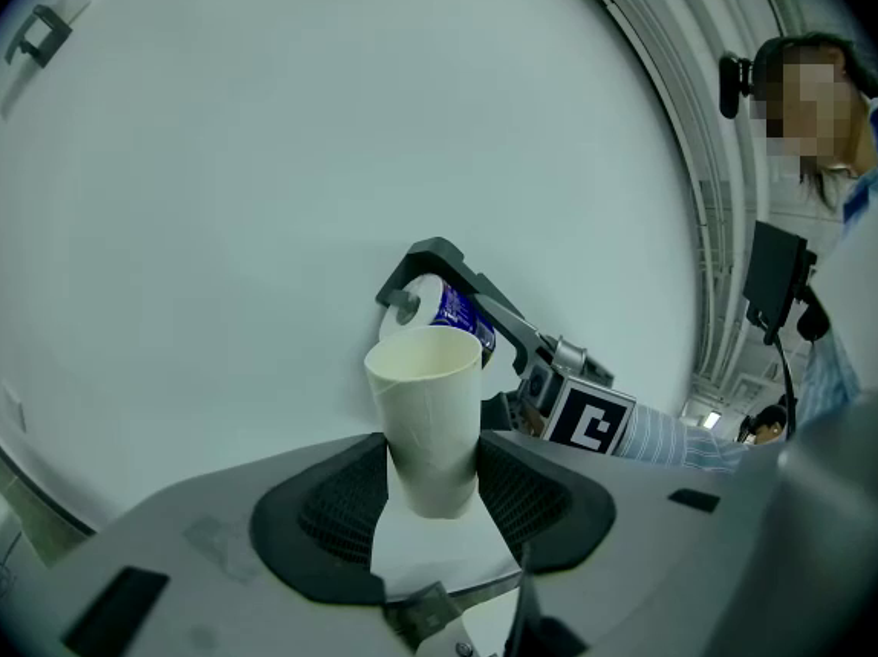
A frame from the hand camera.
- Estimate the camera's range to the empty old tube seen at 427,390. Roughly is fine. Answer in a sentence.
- Relative to the camera, the empty old tube seen at 427,390 sits at a depth of 9 centimeters.
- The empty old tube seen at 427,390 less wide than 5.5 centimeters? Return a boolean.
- True
